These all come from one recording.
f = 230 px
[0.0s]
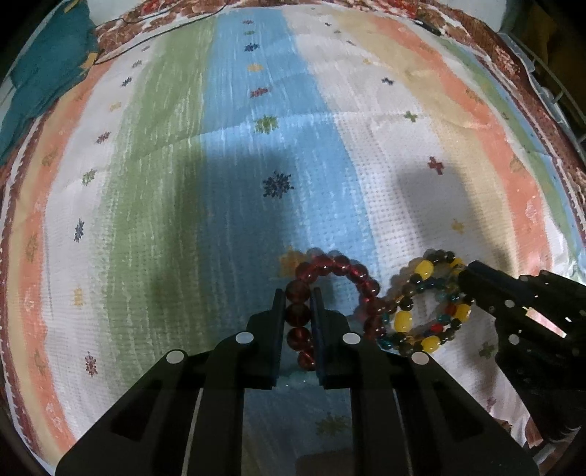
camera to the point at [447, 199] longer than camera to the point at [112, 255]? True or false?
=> True.
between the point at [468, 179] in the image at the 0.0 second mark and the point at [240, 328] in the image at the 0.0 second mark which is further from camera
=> The point at [468, 179] in the image at the 0.0 second mark.
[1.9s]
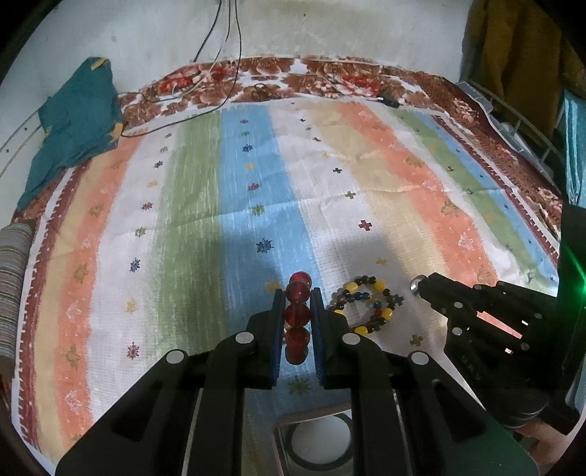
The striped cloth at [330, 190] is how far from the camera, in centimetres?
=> 35.0 centimeters.
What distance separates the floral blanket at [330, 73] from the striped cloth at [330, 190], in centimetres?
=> 62.2 centimeters.
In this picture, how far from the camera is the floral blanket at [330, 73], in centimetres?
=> 65.5 centimeters.
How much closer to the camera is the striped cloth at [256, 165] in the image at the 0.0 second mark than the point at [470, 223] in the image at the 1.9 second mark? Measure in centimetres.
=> 17.6 centimeters.
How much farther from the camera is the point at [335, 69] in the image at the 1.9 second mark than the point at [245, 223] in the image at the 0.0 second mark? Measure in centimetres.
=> 51.3 centimeters.
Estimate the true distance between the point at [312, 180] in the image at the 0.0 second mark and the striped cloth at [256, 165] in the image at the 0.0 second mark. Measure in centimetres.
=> 4.4 centimeters.
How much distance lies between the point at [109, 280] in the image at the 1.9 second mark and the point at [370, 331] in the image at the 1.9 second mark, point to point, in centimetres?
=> 35.4 centimeters.
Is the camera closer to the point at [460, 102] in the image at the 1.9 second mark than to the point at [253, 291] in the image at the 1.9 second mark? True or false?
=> False.
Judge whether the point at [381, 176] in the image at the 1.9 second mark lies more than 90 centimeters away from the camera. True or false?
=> False.
